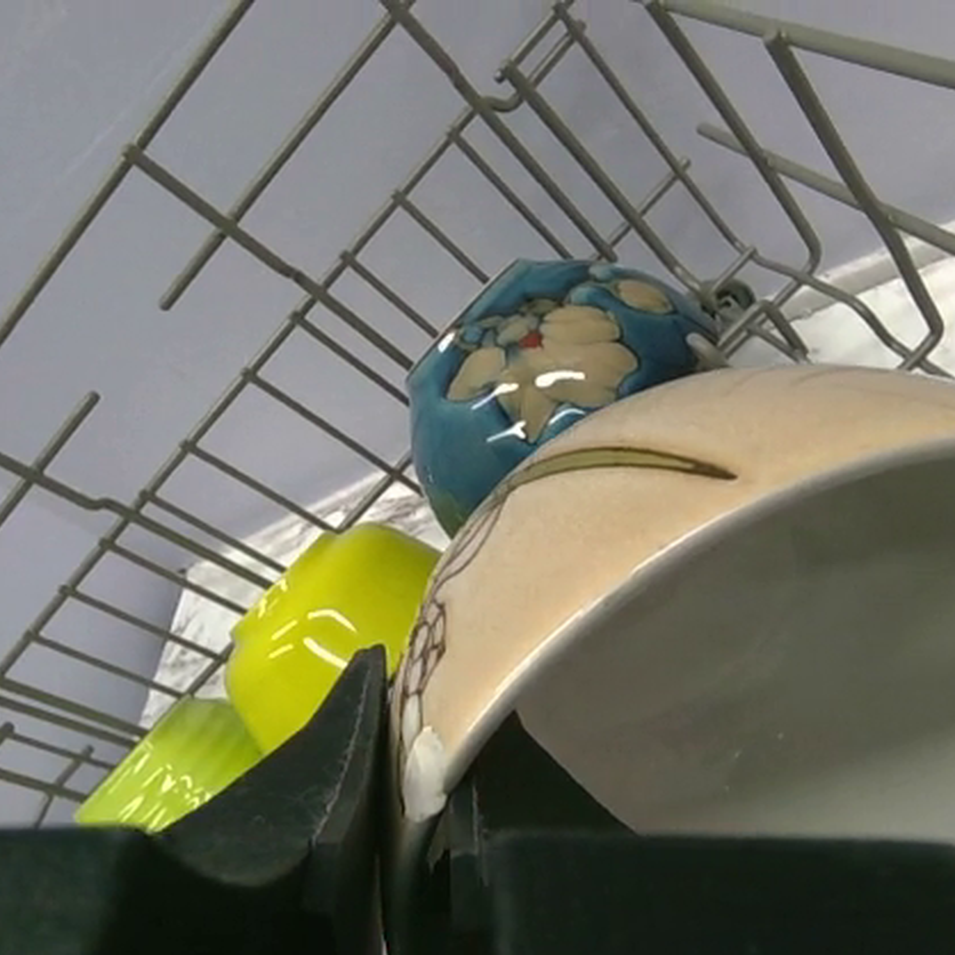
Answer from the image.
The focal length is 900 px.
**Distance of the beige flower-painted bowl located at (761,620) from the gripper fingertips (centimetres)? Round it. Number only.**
6

